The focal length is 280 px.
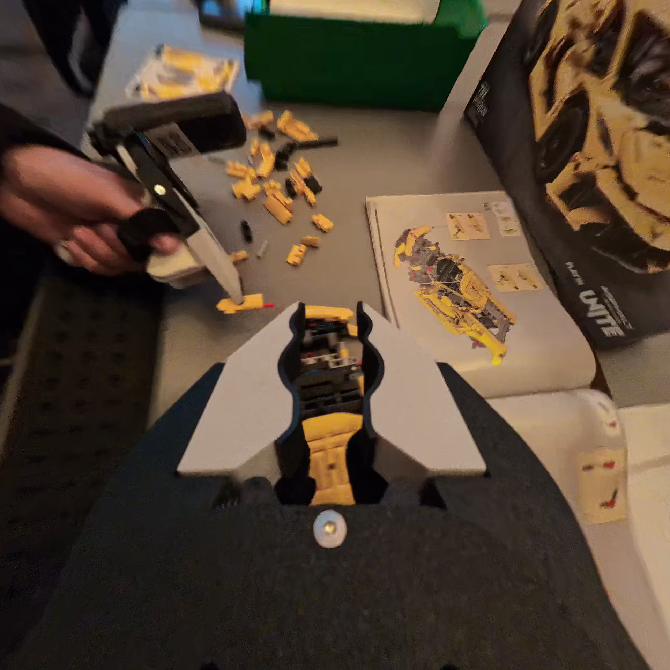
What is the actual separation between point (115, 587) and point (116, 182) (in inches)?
10.83

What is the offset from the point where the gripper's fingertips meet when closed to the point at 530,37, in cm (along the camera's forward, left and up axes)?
(16.0, -21.8, 31.6)

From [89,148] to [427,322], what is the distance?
18.76 inches

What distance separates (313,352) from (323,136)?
320mm

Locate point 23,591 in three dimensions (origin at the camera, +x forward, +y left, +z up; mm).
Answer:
(198, 219, -181)

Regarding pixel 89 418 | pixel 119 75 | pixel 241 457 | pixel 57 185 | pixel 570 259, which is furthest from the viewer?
pixel 119 75

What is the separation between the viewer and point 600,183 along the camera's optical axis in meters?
0.28

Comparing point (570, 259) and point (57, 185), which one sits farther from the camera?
point (570, 259)

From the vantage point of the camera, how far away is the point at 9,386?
0.26 meters

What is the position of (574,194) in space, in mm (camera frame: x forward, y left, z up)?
(300, -256, 150)

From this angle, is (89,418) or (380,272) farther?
(380,272)

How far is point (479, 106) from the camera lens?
1.296ft

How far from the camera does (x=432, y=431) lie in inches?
2.82

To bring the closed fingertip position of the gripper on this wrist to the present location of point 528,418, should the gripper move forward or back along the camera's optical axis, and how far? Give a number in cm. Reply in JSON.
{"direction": "forward", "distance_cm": 10.2}

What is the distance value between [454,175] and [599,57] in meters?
0.15

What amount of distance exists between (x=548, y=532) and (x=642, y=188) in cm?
34.5

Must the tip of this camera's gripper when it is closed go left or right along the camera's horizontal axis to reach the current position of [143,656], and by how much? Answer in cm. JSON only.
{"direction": "left", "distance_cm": 2.5}

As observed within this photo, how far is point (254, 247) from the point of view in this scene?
33.1cm

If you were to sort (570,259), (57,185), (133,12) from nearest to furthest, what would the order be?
1. (57,185)
2. (570,259)
3. (133,12)

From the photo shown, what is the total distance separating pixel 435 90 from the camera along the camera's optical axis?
1.301 ft

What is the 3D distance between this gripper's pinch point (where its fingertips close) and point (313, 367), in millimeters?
117

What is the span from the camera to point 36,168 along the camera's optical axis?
0.667 ft

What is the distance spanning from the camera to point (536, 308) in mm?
307

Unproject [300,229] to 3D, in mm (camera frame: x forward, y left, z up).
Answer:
(343, 42, 129)

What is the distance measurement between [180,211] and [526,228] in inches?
15.65

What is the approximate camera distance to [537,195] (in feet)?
1.11

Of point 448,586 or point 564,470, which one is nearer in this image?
point 448,586
